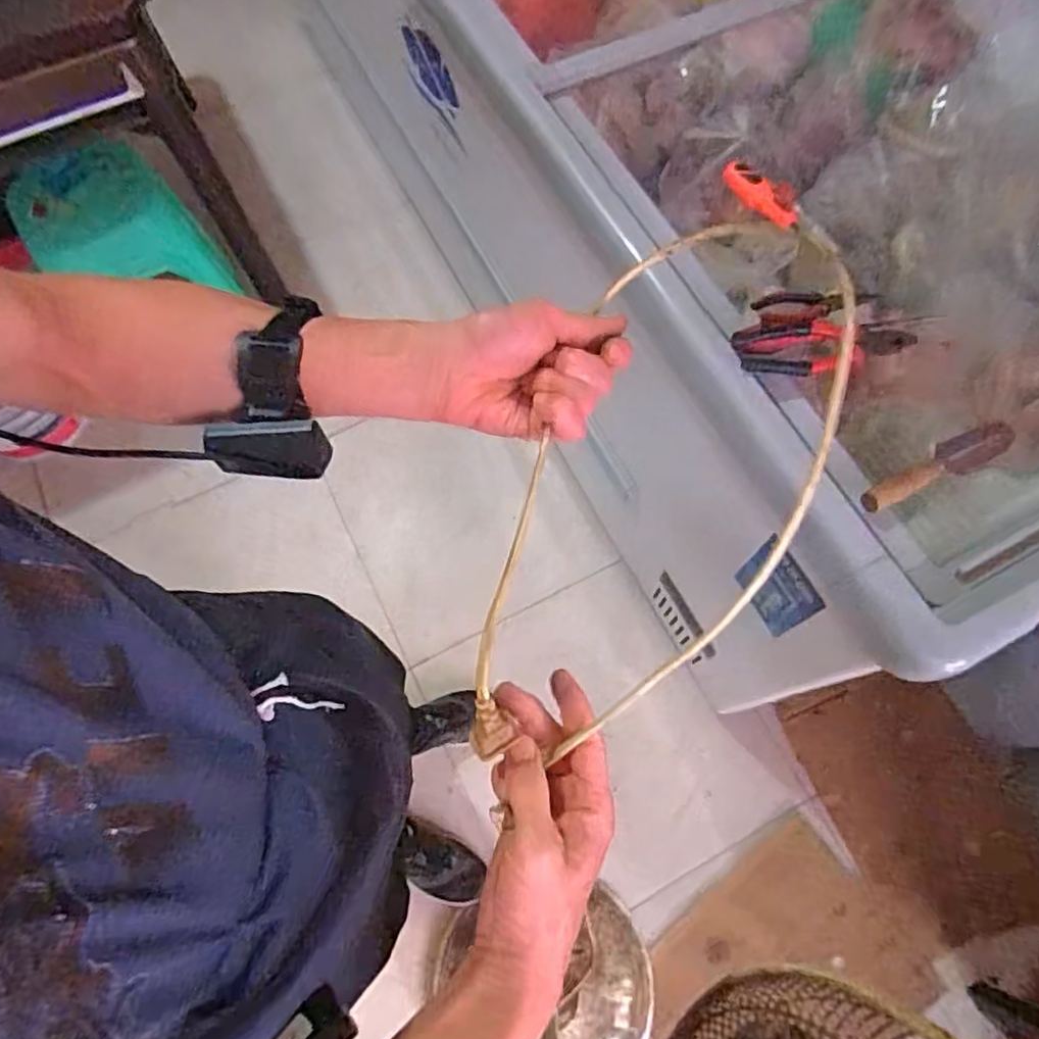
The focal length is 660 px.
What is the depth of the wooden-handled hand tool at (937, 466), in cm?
67.8
